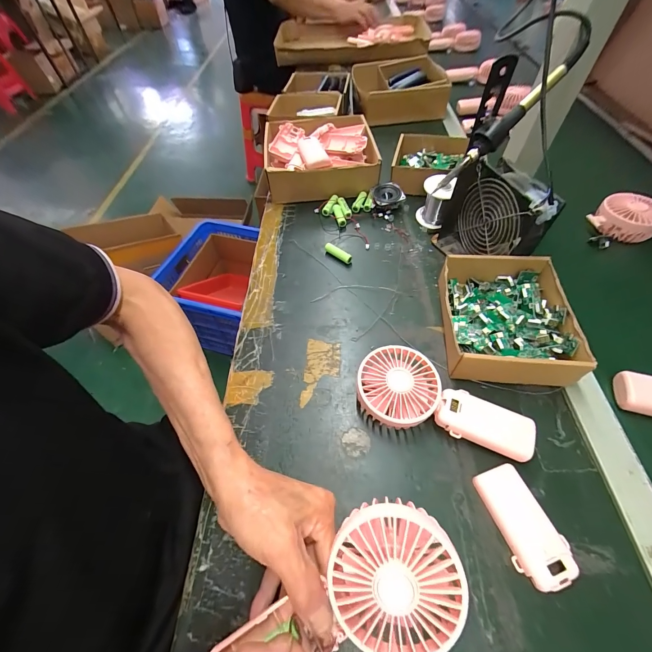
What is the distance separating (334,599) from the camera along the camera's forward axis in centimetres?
20.5

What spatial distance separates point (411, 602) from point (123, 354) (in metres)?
1.25

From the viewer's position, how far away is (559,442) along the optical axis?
1.075 feet

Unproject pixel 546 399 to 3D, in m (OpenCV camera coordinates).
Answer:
(0.253, 0.084, 0.354)

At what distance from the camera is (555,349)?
35.7 centimetres

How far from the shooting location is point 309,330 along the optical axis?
42.7cm

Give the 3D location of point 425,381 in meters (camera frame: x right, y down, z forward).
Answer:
(0.108, 0.060, 0.335)

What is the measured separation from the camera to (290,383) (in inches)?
15.02

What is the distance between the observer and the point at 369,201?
55.5cm

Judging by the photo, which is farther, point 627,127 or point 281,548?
point 627,127

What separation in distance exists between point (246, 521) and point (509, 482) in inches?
9.79

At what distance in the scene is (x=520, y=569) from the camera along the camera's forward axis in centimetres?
27.0

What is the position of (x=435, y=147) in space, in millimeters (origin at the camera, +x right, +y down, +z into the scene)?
(218, -358, 617)

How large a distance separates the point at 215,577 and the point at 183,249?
3.717 ft

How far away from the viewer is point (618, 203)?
1.618 ft

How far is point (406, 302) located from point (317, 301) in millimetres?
130

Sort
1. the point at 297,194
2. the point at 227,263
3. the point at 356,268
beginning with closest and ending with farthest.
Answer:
the point at 356,268 < the point at 297,194 < the point at 227,263

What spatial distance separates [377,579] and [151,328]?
0.28 meters

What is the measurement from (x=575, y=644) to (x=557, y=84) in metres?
0.55

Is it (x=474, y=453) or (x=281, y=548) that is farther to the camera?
(x=474, y=453)

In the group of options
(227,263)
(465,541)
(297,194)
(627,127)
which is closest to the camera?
(465,541)

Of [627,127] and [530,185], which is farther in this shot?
[627,127]

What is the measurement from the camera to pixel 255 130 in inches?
70.59
